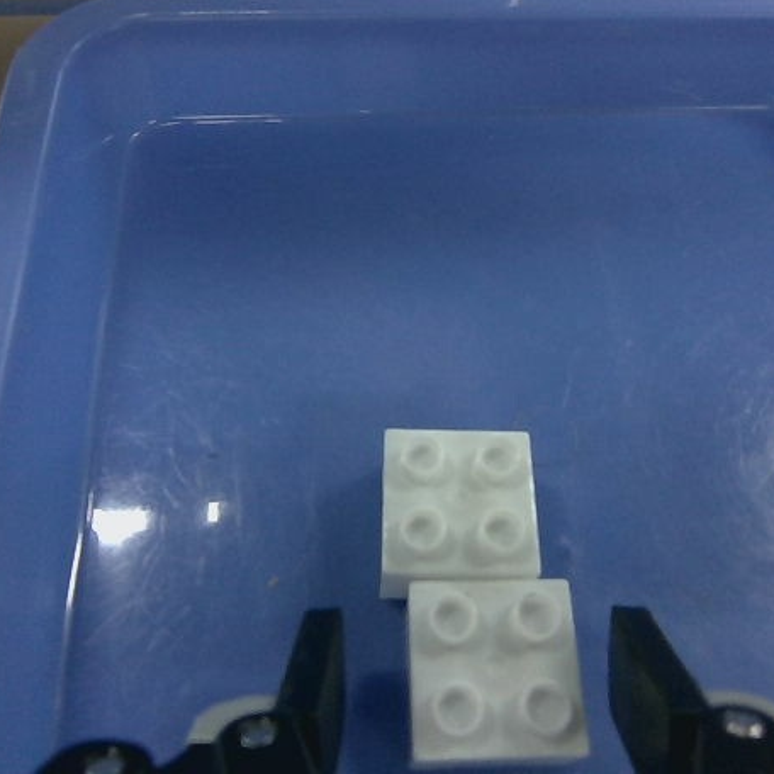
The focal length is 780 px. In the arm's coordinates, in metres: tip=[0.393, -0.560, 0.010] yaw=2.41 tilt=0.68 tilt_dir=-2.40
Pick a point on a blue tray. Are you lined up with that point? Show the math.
Blue tray: at (24, 129)
Spot straight below the gripper: (477, 656)
Gap right in the picture ≈ -0.112 m
Gap up in the picture ≈ 0.124 m
Picture right, in the arm's axes = (cos(yaw), sin(yaw)) = (cos(2.41), sin(2.41)) = (-0.744, 0.668)
Picture up, in the arm's axes = (-sin(yaw), cos(yaw)) = (-0.668, -0.744)
Move = gap right × picture right + gap up × picture up = -0.112 × (-0.744, 0.668) + 0.124 × (-0.668, -0.744) = (0.000, -0.167) m
Target = tip + move = (0.393, -0.560) + (0.000, -0.167) = (0.393, -0.727) m
Distance to move = √(0.000² + (-0.167)²) = 0.167 m
Lined up (within 0.02 m)? 0.167 ≥ 0.02, so no
